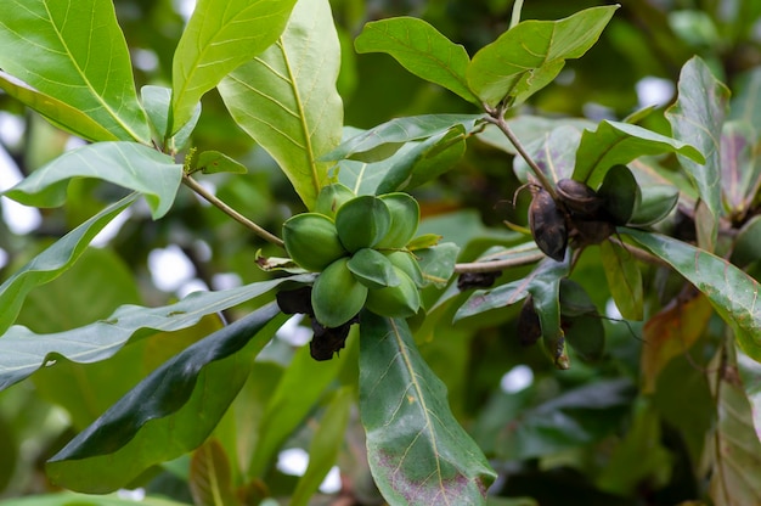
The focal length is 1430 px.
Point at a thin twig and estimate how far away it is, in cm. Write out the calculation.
Position in the image: (230, 211)
Edge pixels: (182, 178), (282, 246)
Apparent size = √((282 − 182)² + (246 − 178)²) = 121 px
Actual size ≈ 7.2 cm
Distance = focal length × actual size ÷ apparent size = 1430 × 7.2 ÷ 121 = 85.1 cm
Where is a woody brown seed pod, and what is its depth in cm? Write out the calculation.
Position in the image: (547, 225)
Edge pixels: (537, 190), (558, 260)
Apparent size = √((558 − 537)² + (260 − 190)²) = 73 px
Actual size ≈ 4.6 cm
Distance = focal length × actual size ÷ apparent size = 1430 × 4.6 ÷ 73 = 90.1 cm
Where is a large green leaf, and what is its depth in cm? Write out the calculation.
Position in the image: (167, 409)
Edge pixels: (67, 487), (286, 316)
Apparent size = √((286 − 67)² + (487 − 316)²) = 278 px
Actual size ≈ 18.1 cm
Distance = focal length × actual size ÷ apparent size = 1430 × 18.1 ÷ 278 = 93.1 cm
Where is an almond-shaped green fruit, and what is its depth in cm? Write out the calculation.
Position in the image: (337, 294)
Edge pixels: (331, 327), (344, 258)
Apparent size = √((344 − 331)² + (327 − 258)²) = 70 px
Actual size ≈ 4.1 cm
Distance = focal length × actual size ÷ apparent size = 1430 × 4.1 ÷ 70 = 83.8 cm
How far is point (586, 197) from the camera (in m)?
0.904
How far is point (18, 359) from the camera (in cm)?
88.1
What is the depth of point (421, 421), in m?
0.842
